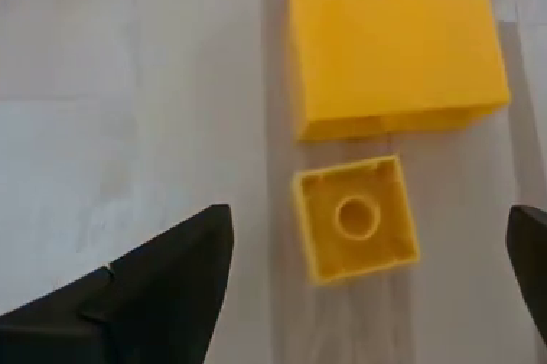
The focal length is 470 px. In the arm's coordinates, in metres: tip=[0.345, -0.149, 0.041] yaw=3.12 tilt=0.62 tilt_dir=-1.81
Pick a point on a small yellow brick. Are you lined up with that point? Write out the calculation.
Small yellow brick: pixel (357, 220)
Going straight down, the gripper lands at: (351, 238)
Error right in the image ≈ 0.002 m
Error up in the image ≈ 0.005 m
Image right, in the arm's axes = (cos(yaw), sin(yaw)) = (cos(3.12), sin(3.12)) = (-1.000, 0.022)
Image up, in the arm's axes = (-sin(yaw), cos(yaw)) = (-0.022, -1.000)
Move = error right × image right + error up × image up = 0.002 × (-1.000, 0.022) + 0.005 × (-0.022, -1.000) = (-0.002, -0.005) m
Goal = tip + move = (0.345, -0.149) + (-0.002, -0.005) = (0.343, -0.154) m
Distance to move = √((-0.002)² + (-0.005)²) = 0.005 m
Lined up (within 0.02 m)? 0.005 < 0.02, so yes
